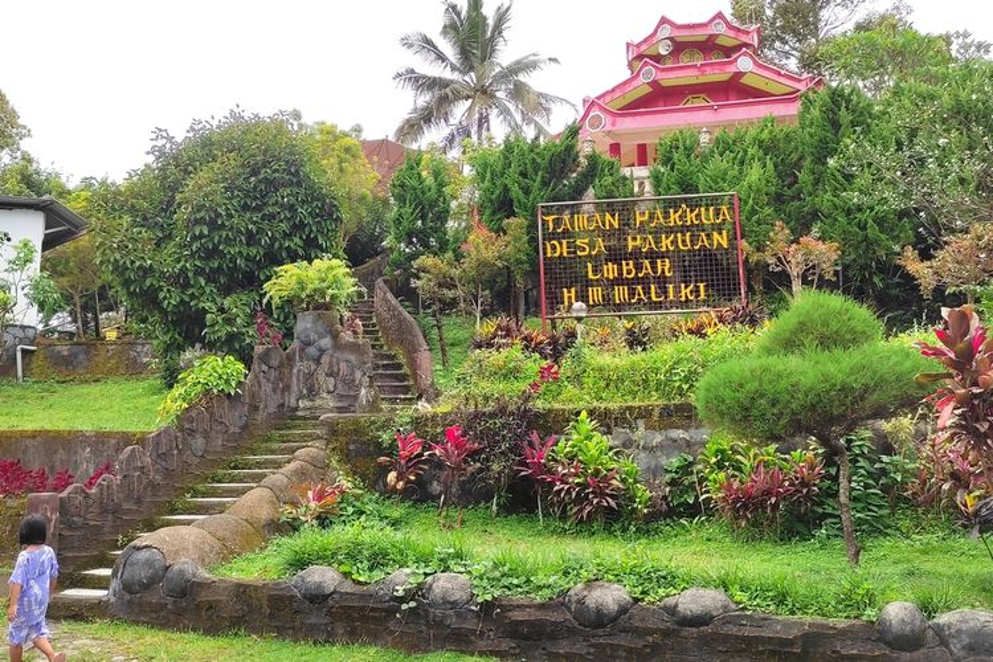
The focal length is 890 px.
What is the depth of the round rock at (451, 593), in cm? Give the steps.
Endpoints: (423, 591), (472, 591)
Physical span ≈ 34.7 cm
Span in pixels = 472 - 423 = 49 px
Distance from the camera = focal length · physical span / span in pixels = 890 · 34.7 / 49 = 630.3 cm
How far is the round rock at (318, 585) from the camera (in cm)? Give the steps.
Endpoints: (290, 582), (345, 582)
Physical span ≈ 40.5 cm
Span in pixels = 345 - 290 = 55 px
Distance from the camera = focal length · physical span / span in pixels = 890 · 40.5 / 55 = 655.4 cm
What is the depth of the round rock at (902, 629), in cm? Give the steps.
Endpoints: (876, 626), (928, 626)
Physical span ≈ 30.4 cm
Span in pixels = 928 - 876 = 52 px
Distance from the camera = focal length · physical span / span in pixels = 890 · 30.4 / 52 = 520.3 cm
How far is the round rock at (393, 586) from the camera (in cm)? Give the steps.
Endpoints: (376, 596), (410, 570)
Physical span ≈ 30.9 cm
Span in pixels = √((410 - 376)² + (596 - 570)²) = 43 px
Distance from the camera = focal length · physical span / span in pixels = 890 · 30.9 / 43 = 639.6 cm
